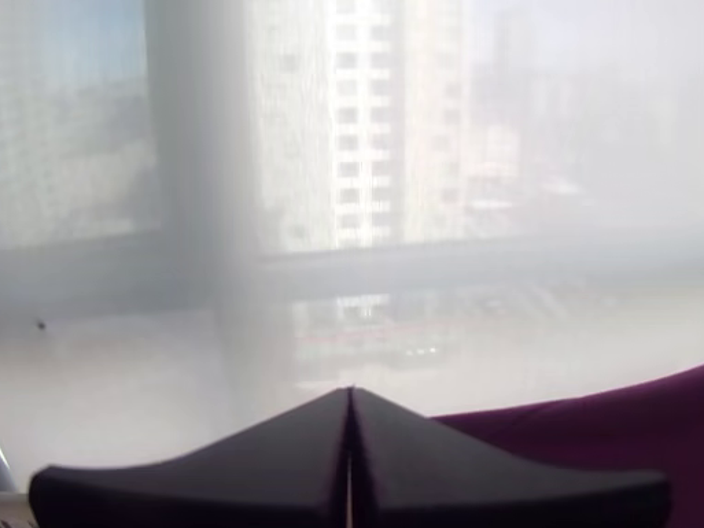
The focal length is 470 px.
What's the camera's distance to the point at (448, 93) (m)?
Somewhere near 0.605 metres.
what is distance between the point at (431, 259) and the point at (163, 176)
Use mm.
My estimate is 400 millimetres.
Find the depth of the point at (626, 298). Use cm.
It's 77.9 centimetres away.
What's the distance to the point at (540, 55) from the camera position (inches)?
The camera is 23.4 inches from the point at (540, 55).
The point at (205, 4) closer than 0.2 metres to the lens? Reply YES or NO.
NO
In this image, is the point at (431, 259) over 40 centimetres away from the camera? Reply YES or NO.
YES
